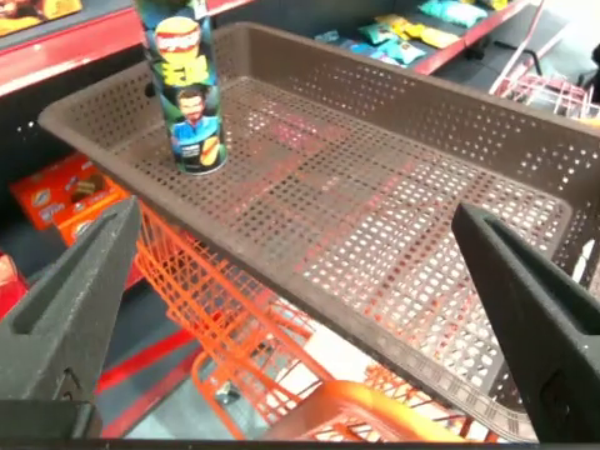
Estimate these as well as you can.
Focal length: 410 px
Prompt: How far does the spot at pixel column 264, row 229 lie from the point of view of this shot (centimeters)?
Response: 44.3 centimeters

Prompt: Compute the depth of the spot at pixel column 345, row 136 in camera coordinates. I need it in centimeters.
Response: 55.4 centimeters

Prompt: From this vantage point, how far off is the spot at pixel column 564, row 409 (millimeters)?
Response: 81 millimeters

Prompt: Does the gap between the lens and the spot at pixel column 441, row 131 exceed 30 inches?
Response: no

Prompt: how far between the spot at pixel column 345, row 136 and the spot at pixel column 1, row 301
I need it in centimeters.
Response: 57.4 centimeters

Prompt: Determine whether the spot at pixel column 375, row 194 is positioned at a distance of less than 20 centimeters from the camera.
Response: no

